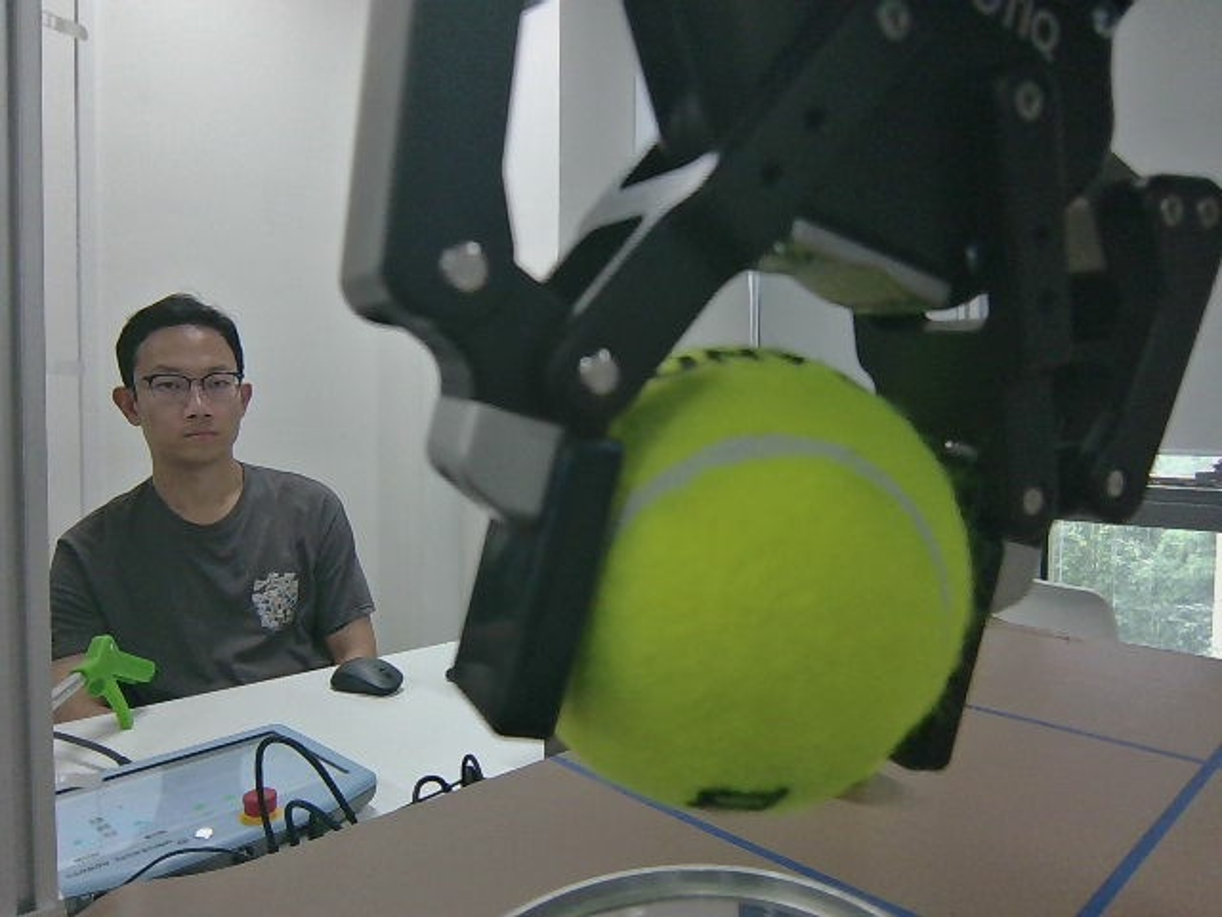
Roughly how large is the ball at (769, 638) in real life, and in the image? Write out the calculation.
Physical size ≈ 6.0 cm
Opposite edges: (736, 811), (822, 366)
Apparent size = √((822 − 736)² + (811 − 366)²) = 453 px
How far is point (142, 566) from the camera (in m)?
1.355
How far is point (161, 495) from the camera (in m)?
1.397
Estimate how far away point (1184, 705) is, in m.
0.901
